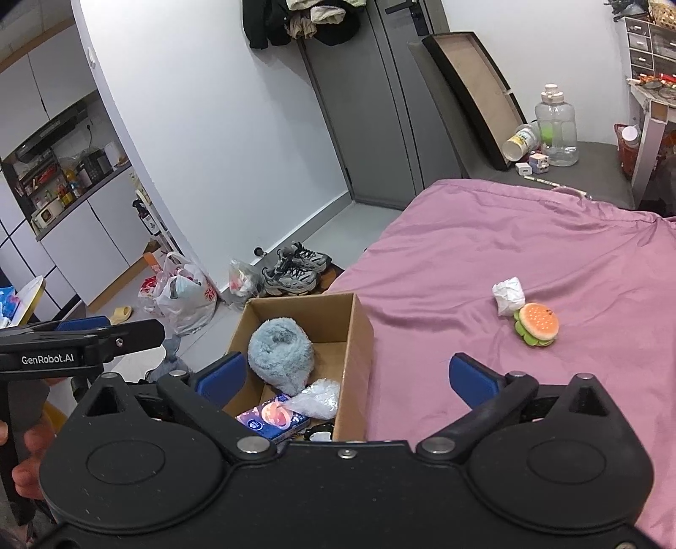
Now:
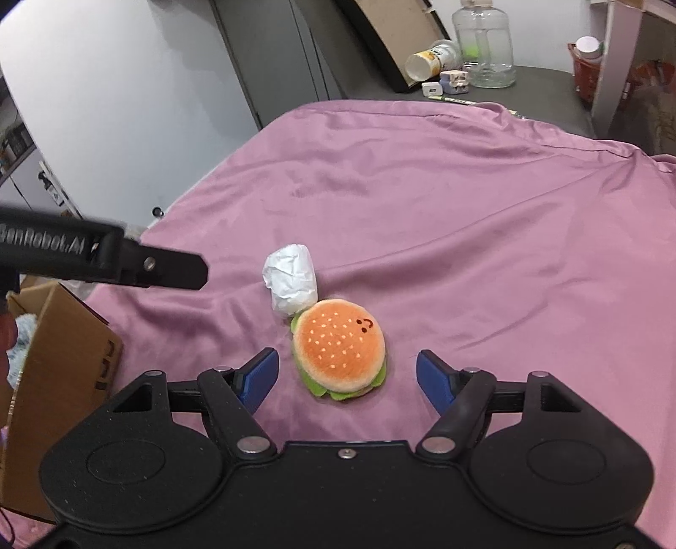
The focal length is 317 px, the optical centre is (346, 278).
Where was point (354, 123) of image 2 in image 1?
[494, 202]
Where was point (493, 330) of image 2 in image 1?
[596, 314]
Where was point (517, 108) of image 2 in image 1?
[585, 188]
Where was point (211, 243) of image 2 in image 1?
[430, 277]
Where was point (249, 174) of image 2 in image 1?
[436, 233]
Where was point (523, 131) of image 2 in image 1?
[594, 211]
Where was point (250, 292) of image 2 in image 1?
[478, 304]
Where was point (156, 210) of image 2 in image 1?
[258, 250]
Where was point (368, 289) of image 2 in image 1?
[540, 300]
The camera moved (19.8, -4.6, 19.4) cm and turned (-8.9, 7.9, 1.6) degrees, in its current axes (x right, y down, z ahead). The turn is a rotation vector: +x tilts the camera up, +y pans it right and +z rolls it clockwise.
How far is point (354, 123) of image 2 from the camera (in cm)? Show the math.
In image 1: (494, 202)
Lens distortion: too large to triangulate
Estimated depth ≈ 37.3 cm
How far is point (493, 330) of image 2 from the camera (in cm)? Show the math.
In image 1: (596, 314)
Lens distortion: too large to triangulate
Estimated depth ≈ 17.4 cm
